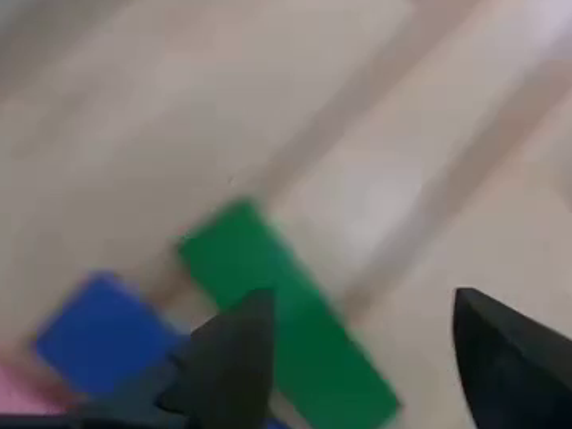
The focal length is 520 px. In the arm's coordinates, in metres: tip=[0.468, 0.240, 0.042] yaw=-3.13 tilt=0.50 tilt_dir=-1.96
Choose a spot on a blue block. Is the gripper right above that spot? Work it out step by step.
Blue block: pixel (106, 338)
Where the gripper would land: (335, 306)
Error right in the image ≈ -0.058 m
Error up in the image ≈ -0.006 m
Image right, in the arm's axes = (cos(yaw), sin(yaw)) = (cos(-3.13), sin(-3.13)) = (-1.000, -0.012)
Image up, in the arm's axes = (-sin(yaw), cos(yaw)) = (0.012, -1.000)
Move = error right × image right + error up × image up = -0.058 × (-1.000, -0.012) + (-0.006) × (0.012, -1.000) = (0.058, 0.007) m
Goal = tip + move = (0.468, 0.240) + (0.058, 0.007) = (0.526, 0.247) m
Distance to move = √(0.058² + 0.007²) = 0.058 m
Lined up (within 0.02 m)? 0.058 ≥ 0.02, so no
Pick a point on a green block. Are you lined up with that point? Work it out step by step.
Green block: pixel (239, 260)
Where the gripper would land: (335, 306)
Error right in the image ≈ -0.026 m
Error up in the image ≈ 0.013 m
Image right, in the arm's axes = (cos(yaw), sin(yaw)) = (cos(-3.13), sin(-3.13)) = (-1.000, -0.012)
Image up, in the arm's axes = (-sin(yaw), cos(yaw)) = (0.012, -1.000)
Move = error right × image right + error up × image up = -0.026 × (-1.000, -0.012) + 0.013 × (0.012, -1.000) = (0.026, -0.013) m
Goal = tip + move = (0.468, 0.240) + (0.026, -0.013) = (0.494, 0.227) m
Distance to move = √(0.026² + (-0.013)²) = 0.029 m
Lined up (within 0.02 m)? 0.029 ≥ 0.02, so no
